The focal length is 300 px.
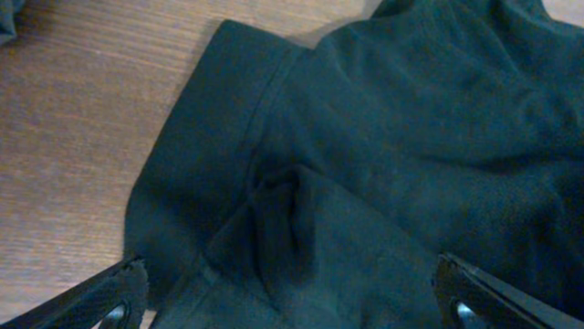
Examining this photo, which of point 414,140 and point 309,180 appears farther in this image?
point 414,140

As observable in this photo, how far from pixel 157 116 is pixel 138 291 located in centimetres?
12.9

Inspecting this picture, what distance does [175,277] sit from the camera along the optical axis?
0.16 m

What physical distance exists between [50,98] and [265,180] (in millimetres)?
143

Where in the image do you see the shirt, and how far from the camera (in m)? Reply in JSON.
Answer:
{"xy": [274, 210], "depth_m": 0.181}

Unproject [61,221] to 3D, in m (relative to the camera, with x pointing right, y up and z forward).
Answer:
(-0.130, -0.031, 0.164)

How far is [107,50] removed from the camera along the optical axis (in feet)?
0.65

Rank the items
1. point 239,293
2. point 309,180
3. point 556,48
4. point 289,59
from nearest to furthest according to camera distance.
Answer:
point 239,293, point 309,180, point 289,59, point 556,48

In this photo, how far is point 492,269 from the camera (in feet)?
0.64

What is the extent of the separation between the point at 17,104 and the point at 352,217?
0.709 ft

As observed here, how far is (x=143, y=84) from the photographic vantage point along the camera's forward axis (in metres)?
0.20

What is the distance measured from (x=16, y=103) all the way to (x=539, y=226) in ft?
1.16

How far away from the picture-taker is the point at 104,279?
2.97 inches

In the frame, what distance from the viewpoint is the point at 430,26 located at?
24.8cm

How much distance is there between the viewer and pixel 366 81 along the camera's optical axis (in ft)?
0.73

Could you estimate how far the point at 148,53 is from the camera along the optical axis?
0.665 feet

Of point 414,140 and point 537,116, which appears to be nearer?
point 414,140

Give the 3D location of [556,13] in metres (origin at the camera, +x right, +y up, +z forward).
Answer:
(0.257, 0.148, 0.287)
